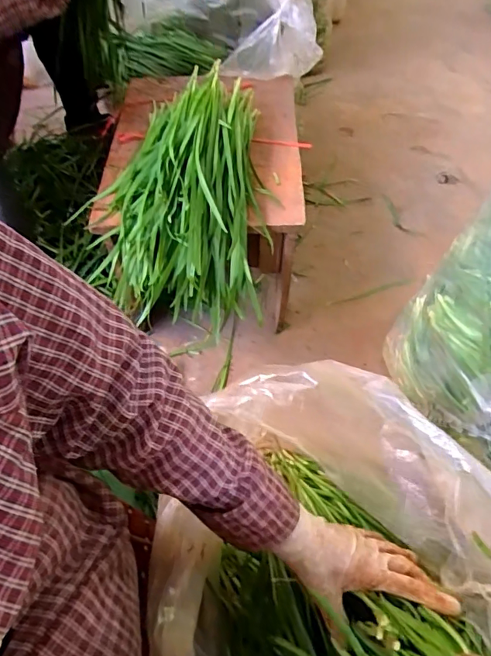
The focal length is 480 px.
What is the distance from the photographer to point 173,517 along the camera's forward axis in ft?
1.71

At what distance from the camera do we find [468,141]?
1.24 meters

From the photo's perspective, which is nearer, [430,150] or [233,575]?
[233,575]

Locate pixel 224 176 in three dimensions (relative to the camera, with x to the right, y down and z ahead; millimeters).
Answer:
(-31, -221, 695)

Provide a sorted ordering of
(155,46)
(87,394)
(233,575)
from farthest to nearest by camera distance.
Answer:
1. (155,46)
2. (233,575)
3. (87,394)

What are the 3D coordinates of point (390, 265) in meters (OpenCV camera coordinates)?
(0.307, -0.132, 1.006)

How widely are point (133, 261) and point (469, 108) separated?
1.18 m

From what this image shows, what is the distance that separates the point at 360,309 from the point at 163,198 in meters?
0.45

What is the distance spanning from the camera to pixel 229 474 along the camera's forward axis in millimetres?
433

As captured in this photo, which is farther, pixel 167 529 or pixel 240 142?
pixel 240 142

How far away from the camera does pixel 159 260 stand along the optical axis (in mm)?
647

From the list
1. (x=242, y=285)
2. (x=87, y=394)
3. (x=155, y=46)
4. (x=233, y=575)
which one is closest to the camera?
(x=87, y=394)

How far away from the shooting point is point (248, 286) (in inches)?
26.59

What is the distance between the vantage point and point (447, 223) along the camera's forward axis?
1.06m

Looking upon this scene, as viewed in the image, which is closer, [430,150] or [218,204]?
[218,204]

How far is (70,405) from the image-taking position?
1.183 feet

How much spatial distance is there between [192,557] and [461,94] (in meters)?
1.46

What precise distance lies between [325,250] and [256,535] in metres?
0.71

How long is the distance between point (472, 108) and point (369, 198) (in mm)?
523

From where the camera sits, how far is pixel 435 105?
138.9 centimetres

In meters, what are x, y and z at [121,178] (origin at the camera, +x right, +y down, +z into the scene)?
(-0.195, -0.235, 0.751)

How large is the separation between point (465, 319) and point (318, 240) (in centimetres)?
54.3

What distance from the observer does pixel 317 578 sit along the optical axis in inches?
17.71
